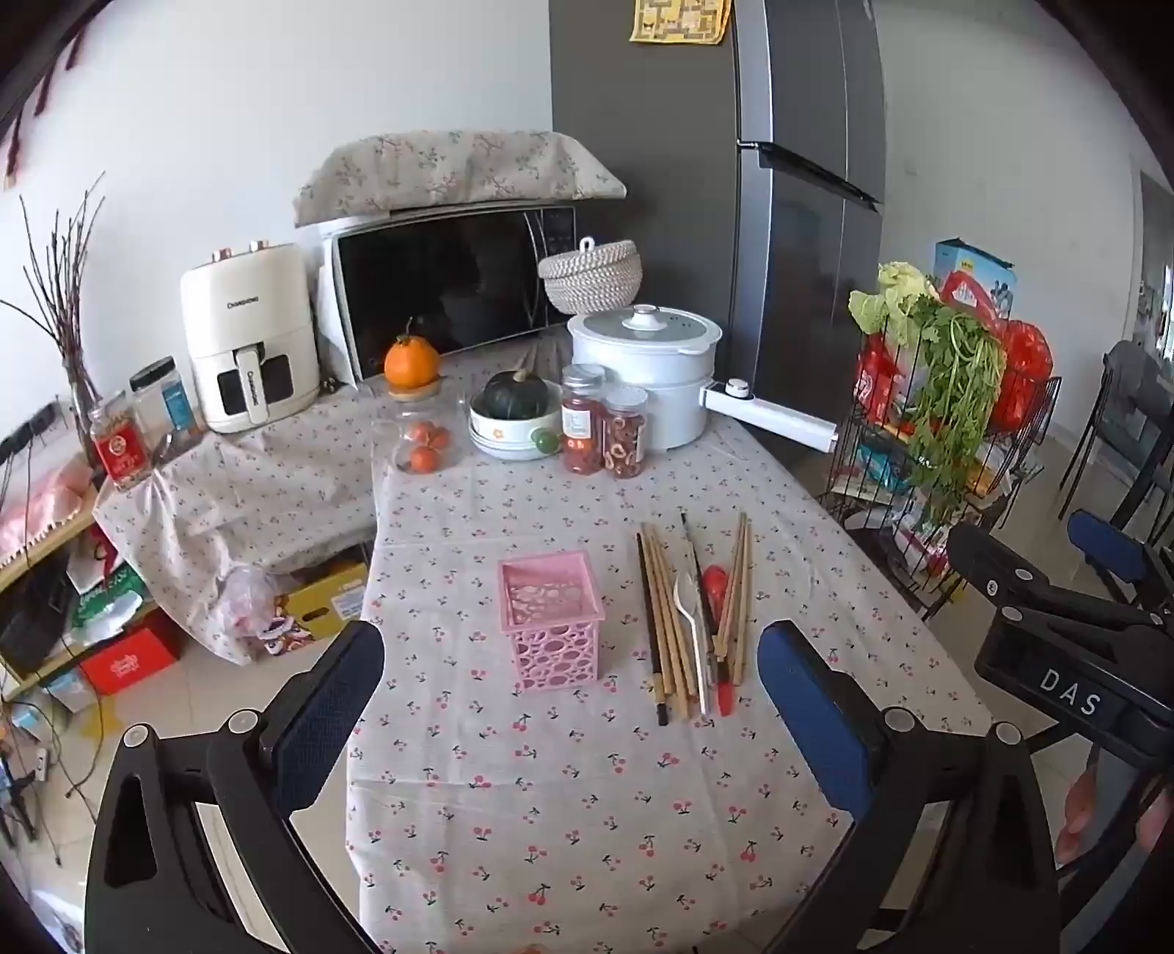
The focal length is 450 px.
- the pink perforated utensil holder at pixel (548, 597) measured width: 74 mm
- more distant: the white electric pot at pixel (662, 352) or the pink perforated utensil holder at pixel (548, 597): The white electric pot
- camera depth of the squash at pixel (515, 395): 645 mm
- breadth of the squash at pixel (515, 395): 104 mm
